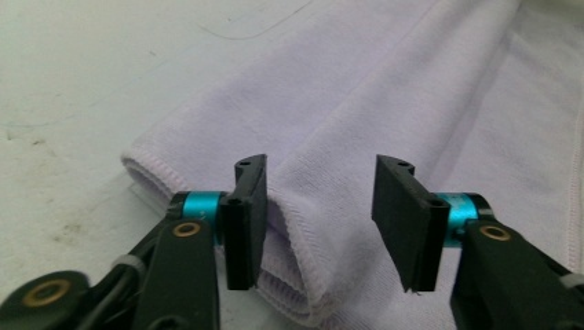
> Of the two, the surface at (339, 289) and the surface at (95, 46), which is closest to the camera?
The surface at (339, 289).
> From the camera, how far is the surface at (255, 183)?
8.3 cm.
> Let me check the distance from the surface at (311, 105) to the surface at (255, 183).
11.0 cm.
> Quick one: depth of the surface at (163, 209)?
13.4 cm.
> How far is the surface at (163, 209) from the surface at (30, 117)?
9.3 cm.
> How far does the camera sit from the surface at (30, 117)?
15.5 cm.
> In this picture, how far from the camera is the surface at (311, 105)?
18.3 cm.
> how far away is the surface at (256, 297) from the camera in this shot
11.0 cm.
